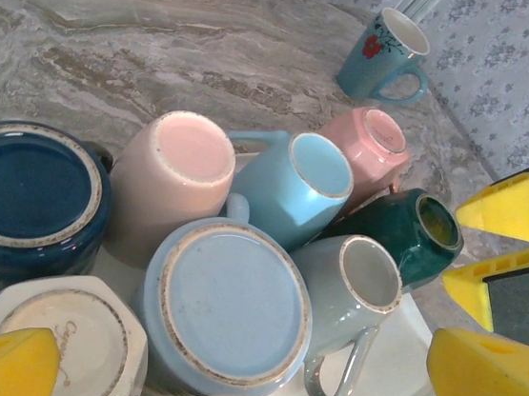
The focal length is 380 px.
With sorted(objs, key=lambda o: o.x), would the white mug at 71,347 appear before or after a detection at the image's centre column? Before.
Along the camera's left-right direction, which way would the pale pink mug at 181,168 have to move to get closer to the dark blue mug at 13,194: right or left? Left.
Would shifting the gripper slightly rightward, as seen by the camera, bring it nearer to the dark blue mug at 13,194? No.
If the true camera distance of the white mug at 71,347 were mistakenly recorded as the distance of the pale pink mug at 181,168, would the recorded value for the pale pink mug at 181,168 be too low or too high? Too low.
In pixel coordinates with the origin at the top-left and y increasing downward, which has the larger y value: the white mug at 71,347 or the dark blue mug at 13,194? The white mug.
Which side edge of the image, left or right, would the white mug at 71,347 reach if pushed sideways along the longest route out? Right.
